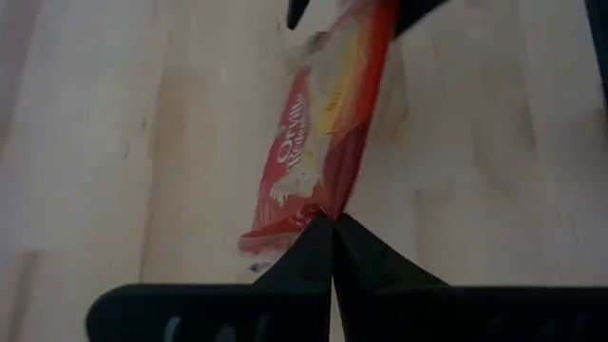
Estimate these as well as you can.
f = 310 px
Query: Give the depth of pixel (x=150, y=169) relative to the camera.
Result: 0.22 m.
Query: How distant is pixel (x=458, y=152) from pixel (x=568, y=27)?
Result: 0.15 m.
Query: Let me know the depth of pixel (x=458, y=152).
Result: 0.23 m.
